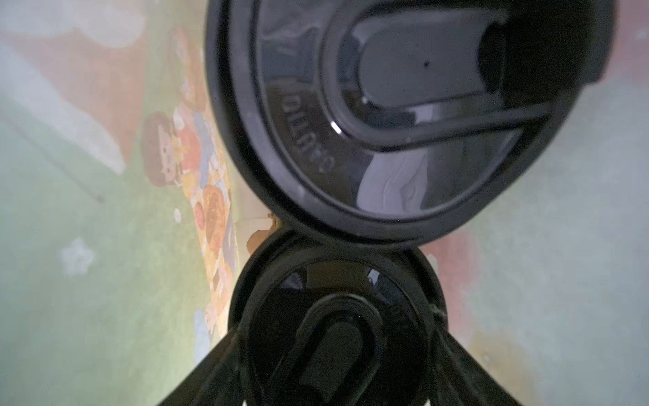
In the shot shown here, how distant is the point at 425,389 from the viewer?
6.9 cm

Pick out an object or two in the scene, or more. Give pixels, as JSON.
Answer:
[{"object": "black lid", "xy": [338, 342]}]

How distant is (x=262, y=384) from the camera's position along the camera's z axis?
0.08 metres

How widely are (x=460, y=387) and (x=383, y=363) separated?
0.03m

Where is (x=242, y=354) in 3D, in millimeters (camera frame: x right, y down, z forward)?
(-29, 51, 85)

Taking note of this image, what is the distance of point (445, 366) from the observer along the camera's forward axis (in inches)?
2.68

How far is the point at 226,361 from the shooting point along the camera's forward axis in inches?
2.98

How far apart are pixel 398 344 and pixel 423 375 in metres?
0.01

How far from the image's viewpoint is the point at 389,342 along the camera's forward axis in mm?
81

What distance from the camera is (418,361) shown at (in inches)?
2.88

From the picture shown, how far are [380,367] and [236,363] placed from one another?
50mm

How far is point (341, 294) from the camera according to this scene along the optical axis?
0.262ft

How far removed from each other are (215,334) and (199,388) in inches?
3.57

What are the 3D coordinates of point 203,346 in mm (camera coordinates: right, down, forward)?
(-66, 74, 132)

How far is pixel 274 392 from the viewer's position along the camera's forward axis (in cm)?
8.2
